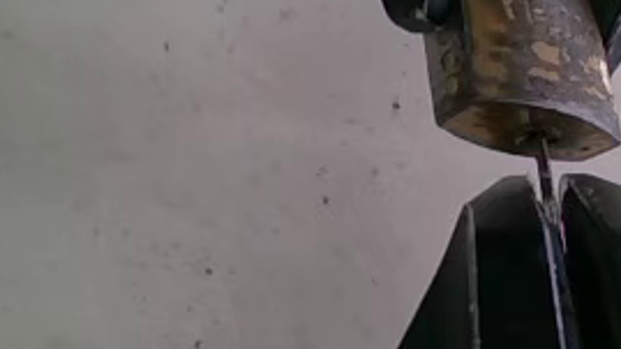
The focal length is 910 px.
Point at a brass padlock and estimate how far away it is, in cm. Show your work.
Location: (515, 58)
Opposite edges: (427, 55), (595, 22)
Apparent size = √((595 − 427)² + (55 − 22)²) = 171 px
Real size ≈ 1.9 cm
Distance = focal length × real size ÷ apparent size = 910 × 1.9 ÷ 171 = 10.1 cm
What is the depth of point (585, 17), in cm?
10.1
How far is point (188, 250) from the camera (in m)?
0.15
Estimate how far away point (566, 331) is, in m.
0.07
